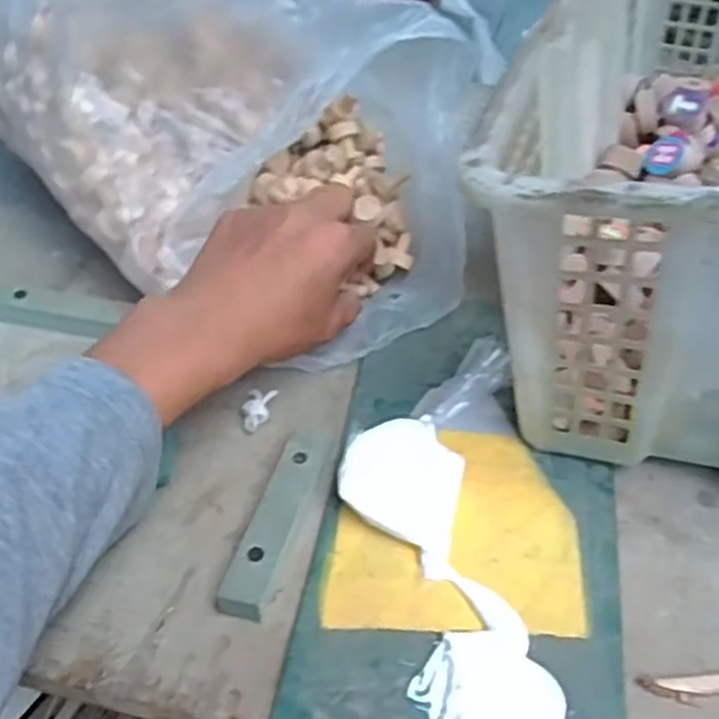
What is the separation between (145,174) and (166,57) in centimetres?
8.5

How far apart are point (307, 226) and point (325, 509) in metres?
0.15

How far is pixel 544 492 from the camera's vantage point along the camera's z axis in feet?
1.32

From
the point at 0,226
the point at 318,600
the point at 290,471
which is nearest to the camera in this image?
the point at 318,600

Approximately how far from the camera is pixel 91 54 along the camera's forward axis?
503 mm

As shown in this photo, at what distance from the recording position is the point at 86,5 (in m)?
0.52

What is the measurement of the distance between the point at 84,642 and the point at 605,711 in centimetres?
23.0

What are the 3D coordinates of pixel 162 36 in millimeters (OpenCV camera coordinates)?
(-117, -193, 519)

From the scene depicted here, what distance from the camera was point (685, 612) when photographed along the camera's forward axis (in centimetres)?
35.2

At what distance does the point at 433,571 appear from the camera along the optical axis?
371 mm

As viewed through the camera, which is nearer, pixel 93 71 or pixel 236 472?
pixel 236 472

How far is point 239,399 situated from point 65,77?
21.1 centimetres

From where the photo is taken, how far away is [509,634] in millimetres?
344

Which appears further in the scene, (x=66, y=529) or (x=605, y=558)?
(x=605, y=558)

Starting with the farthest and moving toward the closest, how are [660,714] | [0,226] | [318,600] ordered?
[0,226] → [318,600] → [660,714]

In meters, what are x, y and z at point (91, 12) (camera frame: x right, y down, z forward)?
(-0.157, -0.203, 0.512)

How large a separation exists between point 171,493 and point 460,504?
0.491 ft

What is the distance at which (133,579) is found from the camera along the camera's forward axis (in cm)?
38.5

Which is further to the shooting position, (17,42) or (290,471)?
(17,42)

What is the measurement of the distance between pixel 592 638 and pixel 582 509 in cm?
7.2

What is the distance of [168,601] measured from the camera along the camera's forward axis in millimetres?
375

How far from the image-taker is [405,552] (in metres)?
0.38

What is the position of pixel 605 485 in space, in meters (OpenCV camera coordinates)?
(0.127, 0.065, 0.406)
